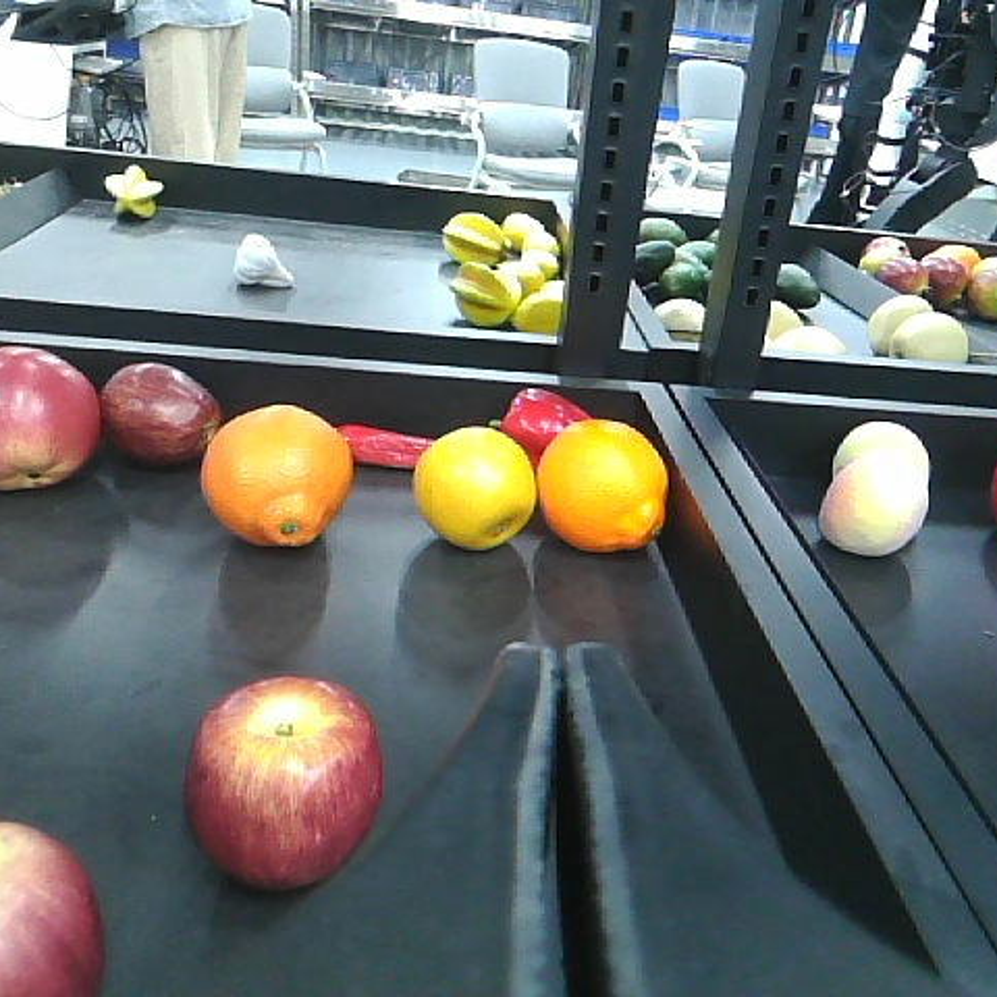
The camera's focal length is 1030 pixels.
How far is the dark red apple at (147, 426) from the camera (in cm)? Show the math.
Physical size: about 7.2 cm
Opposite edges: (129, 457), (181, 373)
Apparent size = sqrt((181 - 129)^2 + (457 - 373)^2) = 99 px
Depth = focal length * physical size / apparent size = 1030 * 7.2 / 99 = 74.9 cm
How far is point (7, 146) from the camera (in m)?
1.481
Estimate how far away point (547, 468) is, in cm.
71.5
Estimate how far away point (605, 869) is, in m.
0.075
